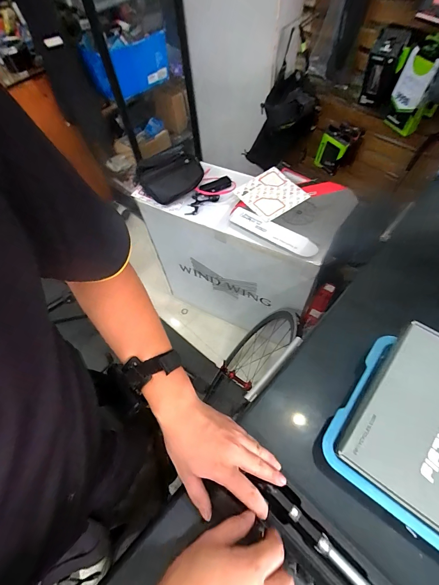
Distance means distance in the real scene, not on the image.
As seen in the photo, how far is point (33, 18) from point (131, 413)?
1.592 m

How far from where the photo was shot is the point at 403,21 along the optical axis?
2.725 ft

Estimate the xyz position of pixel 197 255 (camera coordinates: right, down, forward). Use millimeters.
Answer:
(-87, -145, 1154)

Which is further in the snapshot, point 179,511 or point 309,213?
point 309,213

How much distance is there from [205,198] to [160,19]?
3.047 feet

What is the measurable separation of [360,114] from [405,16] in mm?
257

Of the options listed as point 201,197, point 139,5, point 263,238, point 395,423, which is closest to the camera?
point 395,423

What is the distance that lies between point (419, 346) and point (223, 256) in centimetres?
72.9

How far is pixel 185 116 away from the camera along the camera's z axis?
1.513m

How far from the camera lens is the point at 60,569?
359 millimetres

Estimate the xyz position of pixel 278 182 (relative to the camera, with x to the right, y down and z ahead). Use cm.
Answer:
(19.0, -35.3, 93.8)

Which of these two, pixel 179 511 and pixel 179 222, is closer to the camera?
pixel 179 511

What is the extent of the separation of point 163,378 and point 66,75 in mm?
1502

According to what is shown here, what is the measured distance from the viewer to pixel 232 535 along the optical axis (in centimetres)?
29.8

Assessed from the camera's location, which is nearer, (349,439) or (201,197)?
(349,439)

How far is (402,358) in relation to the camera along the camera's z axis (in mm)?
399

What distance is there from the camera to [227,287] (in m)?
1.255

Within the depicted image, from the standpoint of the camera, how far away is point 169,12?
1.227 metres

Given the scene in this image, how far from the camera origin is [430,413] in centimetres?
37.3

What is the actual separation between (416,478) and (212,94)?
61.44 inches

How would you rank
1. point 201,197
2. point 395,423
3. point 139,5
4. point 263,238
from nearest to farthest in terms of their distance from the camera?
point 395,423, point 263,238, point 201,197, point 139,5

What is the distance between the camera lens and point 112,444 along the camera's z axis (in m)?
0.383

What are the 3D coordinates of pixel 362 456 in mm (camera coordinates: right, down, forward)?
(179, 205, 364)
